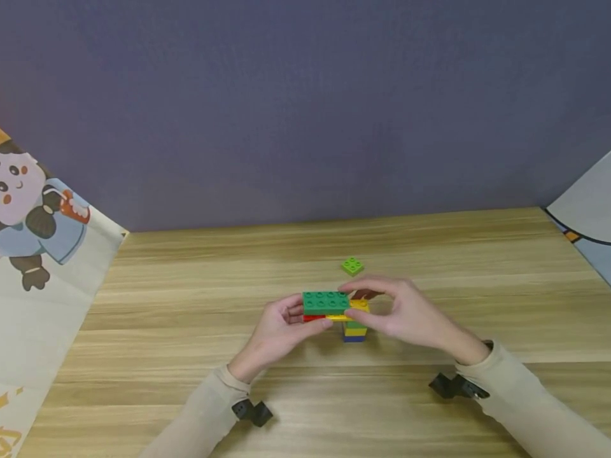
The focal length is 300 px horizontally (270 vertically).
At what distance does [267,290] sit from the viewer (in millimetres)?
599

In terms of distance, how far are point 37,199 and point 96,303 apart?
0.259 m

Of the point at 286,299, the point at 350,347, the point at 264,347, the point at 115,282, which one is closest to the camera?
the point at 264,347

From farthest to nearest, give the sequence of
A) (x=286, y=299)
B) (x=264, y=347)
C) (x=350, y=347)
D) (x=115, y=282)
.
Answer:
(x=115, y=282), (x=350, y=347), (x=286, y=299), (x=264, y=347)

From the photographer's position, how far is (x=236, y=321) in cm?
55.9

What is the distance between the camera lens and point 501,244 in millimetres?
659

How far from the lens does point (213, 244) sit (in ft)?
2.253

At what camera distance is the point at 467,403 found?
1.528 feet

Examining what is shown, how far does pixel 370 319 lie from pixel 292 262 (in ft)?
0.902

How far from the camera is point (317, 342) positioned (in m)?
0.524

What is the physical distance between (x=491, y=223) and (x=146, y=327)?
2.493 ft

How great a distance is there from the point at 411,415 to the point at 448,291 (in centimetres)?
24.6

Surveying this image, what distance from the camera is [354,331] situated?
1.575 feet

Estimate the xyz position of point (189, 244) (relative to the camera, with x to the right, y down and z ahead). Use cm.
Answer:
(-27.7, 4.0, 68.9)

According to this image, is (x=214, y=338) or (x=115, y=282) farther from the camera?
(x=115, y=282)

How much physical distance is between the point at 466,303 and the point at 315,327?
0.308 metres

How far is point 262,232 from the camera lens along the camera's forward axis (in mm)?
698

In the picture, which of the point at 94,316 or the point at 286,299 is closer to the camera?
the point at 286,299

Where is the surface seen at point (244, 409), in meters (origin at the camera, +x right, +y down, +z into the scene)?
(-0.080, 0.264, 0.384)

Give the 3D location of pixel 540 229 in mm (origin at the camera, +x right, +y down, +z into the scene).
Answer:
(503, 0, 691)

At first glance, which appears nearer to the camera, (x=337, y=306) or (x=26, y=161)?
(x=337, y=306)

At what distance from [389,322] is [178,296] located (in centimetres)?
42.9

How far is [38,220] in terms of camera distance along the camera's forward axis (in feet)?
1.600
